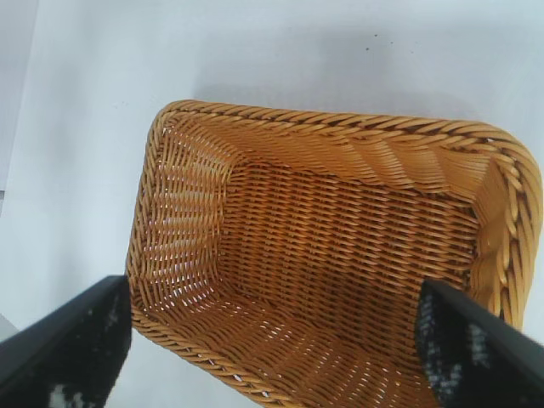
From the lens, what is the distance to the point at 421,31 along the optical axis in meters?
0.324

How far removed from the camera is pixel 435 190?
300mm

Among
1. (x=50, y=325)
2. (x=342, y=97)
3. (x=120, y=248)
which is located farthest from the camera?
(x=120, y=248)

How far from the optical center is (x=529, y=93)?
0.916ft

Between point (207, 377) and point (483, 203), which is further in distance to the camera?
point (207, 377)

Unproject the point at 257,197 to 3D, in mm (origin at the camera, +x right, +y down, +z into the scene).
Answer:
(-15, 3, 385)

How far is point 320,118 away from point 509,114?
0.125 metres

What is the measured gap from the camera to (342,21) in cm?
36.3

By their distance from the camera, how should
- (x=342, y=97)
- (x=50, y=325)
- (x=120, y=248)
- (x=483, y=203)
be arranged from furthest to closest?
(x=120, y=248), (x=342, y=97), (x=483, y=203), (x=50, y=325)

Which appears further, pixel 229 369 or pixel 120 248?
pixel 120 248

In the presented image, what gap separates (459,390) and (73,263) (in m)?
0.525

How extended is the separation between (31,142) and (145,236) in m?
0.394

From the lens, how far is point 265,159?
0.376 m

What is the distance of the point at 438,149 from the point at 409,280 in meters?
0.113

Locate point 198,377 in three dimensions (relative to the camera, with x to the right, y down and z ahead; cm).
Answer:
(-7.0, 17.0, 40.5)

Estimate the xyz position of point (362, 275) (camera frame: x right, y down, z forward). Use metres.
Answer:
(0.066, 0.061, 0.327)

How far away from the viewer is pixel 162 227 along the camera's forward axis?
1.152 feet

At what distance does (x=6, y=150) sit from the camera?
652mm

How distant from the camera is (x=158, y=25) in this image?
499 millimetres

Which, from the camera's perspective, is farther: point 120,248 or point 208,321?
point 120,248

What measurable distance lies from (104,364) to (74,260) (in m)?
0.480

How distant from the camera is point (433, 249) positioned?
0.985ft

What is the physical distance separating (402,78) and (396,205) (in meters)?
0.096
